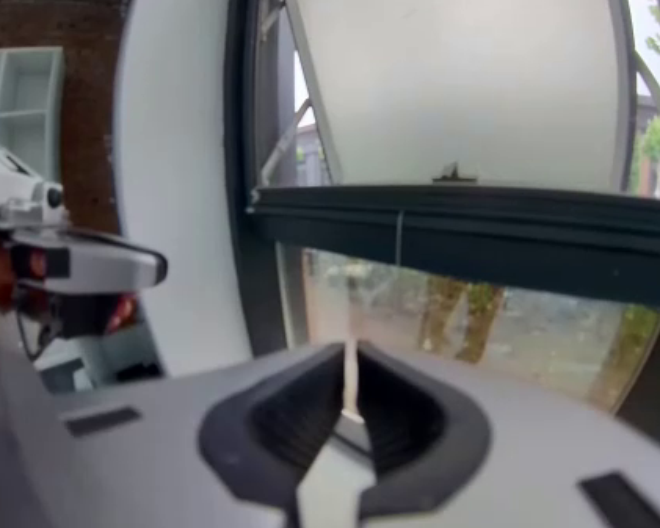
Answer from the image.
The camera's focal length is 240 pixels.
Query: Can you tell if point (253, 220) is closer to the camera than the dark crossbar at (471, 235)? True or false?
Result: false
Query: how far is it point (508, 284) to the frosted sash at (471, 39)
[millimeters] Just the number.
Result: 508
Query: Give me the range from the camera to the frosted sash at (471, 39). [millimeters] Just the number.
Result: 316
